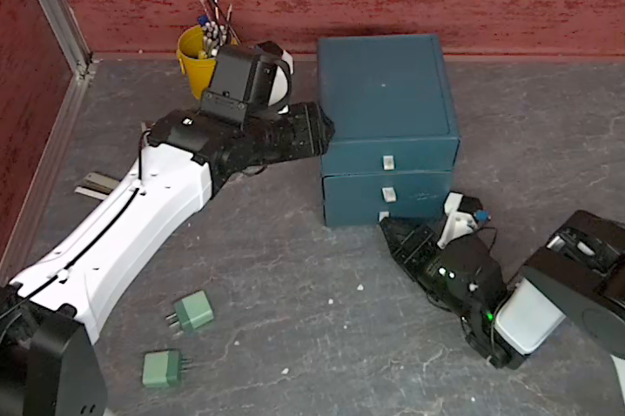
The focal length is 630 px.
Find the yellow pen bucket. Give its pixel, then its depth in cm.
(189, 43), 113.0 cm
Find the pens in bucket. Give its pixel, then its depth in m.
(218, 30), 1.030 m
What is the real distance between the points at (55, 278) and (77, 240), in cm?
3.7
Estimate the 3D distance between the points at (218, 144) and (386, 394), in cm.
45.9
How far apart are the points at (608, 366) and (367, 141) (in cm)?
45.8
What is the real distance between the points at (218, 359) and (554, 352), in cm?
46.9
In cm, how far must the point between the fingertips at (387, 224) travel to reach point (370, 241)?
4.4
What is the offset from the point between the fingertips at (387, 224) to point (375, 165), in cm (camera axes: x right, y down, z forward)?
-2.3, -9.8, -11.1
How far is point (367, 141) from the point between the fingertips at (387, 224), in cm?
19.1
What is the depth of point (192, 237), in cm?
98.9
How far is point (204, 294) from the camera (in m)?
0.91
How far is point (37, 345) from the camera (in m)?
0.42
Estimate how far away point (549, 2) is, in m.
1.17
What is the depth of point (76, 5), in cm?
118.1
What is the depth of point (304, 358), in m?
0.87
